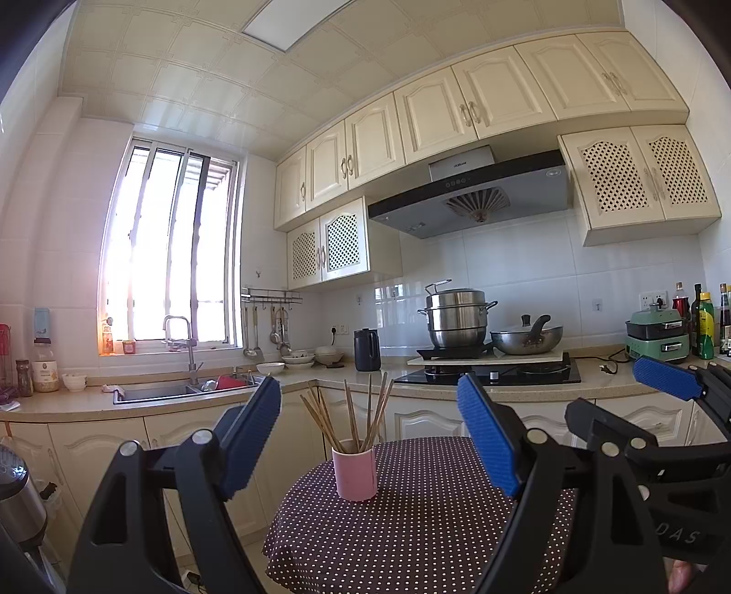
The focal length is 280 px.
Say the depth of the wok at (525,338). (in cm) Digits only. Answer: 89.4
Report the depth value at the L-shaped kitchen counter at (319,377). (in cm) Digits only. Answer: 138.8
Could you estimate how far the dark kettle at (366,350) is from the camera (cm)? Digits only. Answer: 148.4
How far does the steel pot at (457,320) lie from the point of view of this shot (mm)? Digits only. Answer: 1133
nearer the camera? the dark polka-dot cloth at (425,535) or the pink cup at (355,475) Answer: dark polka-dot cloth
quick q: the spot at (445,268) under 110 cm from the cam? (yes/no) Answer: no
